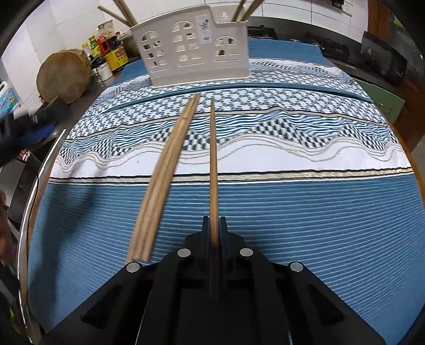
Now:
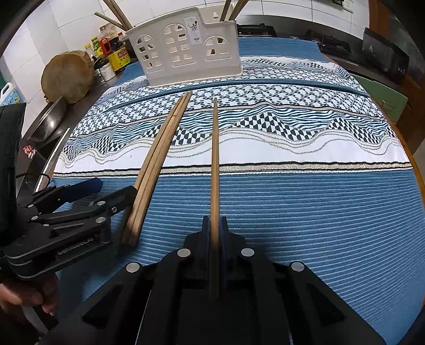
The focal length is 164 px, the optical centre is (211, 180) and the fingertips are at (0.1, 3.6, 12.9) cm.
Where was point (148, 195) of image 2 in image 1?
[161, 206]
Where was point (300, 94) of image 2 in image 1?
[310, 99]
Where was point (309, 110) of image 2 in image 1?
[320, 116]
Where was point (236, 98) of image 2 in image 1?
[248, 102]
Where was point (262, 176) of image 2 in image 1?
[282, 185]
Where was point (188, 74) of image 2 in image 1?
[194, 75]
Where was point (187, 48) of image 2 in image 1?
[196, 47]
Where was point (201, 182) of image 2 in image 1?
[221, 191]
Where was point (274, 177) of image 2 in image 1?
[294, 186]
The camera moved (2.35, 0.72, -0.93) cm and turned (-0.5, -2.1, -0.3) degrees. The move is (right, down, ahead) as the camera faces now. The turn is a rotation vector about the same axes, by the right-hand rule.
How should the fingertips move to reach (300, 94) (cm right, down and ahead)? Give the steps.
Same point in image 1: (310, 99)
Lens distortion: too large to triangulate
Estimated depth ≈ 19.7 cm
Right of the camera ≈ 13.5 cm
Down from the camera ≈ -13.2 cm
Offset = (right, down, depth) − fingertips = (13.5, -13.2, 19.7) − (0.1, 3.6, 12.9) = (13.4, -16.8, 6.8) cm
Between the fingers? no
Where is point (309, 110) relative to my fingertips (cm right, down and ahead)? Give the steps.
Same point in image 1: (320, 116)
Lens distortion: too large to triangulate
Estimated depth ≈ 17.9 cm
Right of the camera ≈ 13.3 cm
Down from the camera ≈ -9.6 cm
Offset = (right, down, depth) − fingertips = (13.3, -9.6, 17.9) − (0.1, 3.6, 12.9) = (13.2, -13.2, 5.0) cm
Between the fingers? no
